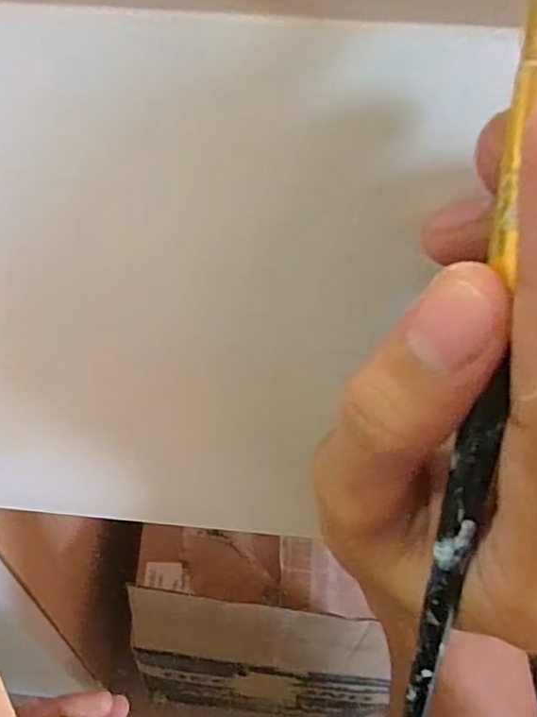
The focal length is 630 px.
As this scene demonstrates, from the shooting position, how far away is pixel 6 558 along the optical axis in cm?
36.1

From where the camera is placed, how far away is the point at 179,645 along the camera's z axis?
0.53 meters

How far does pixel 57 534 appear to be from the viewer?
0.47 metres

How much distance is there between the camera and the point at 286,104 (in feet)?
0.39

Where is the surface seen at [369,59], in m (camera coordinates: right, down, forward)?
(0.015, -0.045, 0.114)

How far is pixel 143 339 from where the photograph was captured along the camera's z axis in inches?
6.89

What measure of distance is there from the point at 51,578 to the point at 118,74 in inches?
17.42

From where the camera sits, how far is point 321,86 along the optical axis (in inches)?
4.61

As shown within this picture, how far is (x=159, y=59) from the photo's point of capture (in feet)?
0.39

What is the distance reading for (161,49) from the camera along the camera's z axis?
11.6 cm

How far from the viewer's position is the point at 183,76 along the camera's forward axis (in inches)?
4.70

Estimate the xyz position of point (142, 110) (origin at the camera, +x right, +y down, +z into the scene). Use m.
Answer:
(-0.025, -0.044, 0.127)

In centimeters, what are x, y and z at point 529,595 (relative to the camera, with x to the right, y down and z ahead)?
(4.5, 4.3, 11.0)
